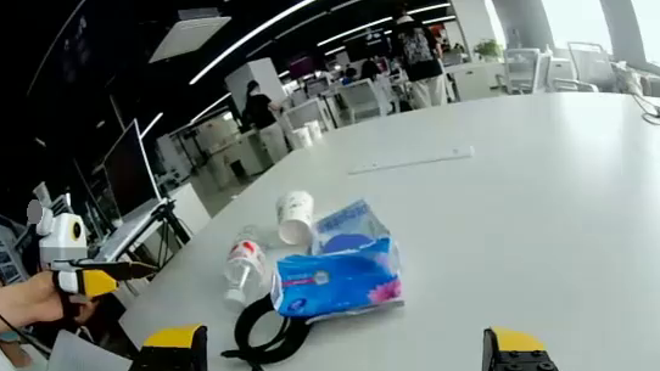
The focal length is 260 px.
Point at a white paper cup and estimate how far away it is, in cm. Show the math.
Location: (295, 207)
Edge pixels: (278, 217), (312, 217)
Span in the image = 312 − 278 = 34 px
Real span ≈ 5.7 cm
Distance from the camera = focal length × real span / span in the image = 260 × 5.7 / 34 = 43.6 cm
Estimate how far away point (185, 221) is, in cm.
184.5
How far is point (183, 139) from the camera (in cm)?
476.7
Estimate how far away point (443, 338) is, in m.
0.202
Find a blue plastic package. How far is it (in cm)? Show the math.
Location: (330, 281)
Edge pixels: (274, 276), (394, 246)
Span in the image = √((394 − 274)² + (276 − 246)²) = 124 px
Real span ≈ 13.6 cm
Distance from the camera = focal length × real span / span in the image = 260 × 13.6 / 124 = 28.5 cm
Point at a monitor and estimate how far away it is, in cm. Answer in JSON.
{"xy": [129, 176], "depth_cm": 56.2}
